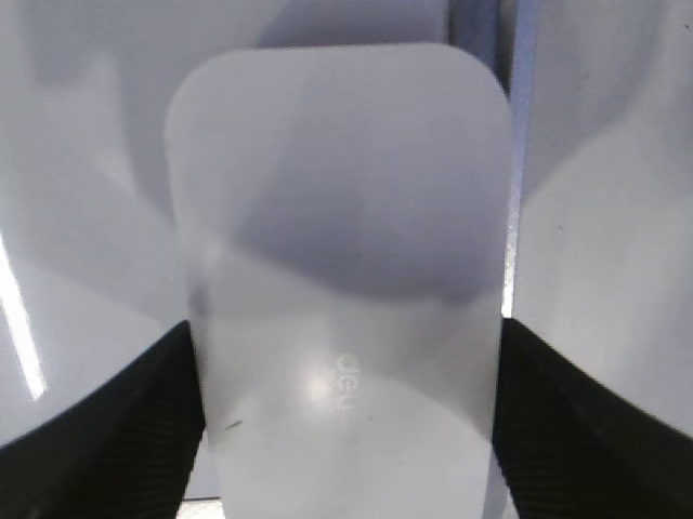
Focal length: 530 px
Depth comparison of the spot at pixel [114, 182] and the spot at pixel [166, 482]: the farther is the spot at pixel [114, 182].
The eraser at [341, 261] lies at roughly 9.8 cm from the camera.
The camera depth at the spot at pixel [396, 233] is 9.7 cm.
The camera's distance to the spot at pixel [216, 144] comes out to 9.2 cm.
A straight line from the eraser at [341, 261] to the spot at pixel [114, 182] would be 6.7 cm long.
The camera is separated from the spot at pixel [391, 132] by 9.2 cm.
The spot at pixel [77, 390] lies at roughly 15.5 cm from the camera.
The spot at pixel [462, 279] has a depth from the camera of 10.1 cm.
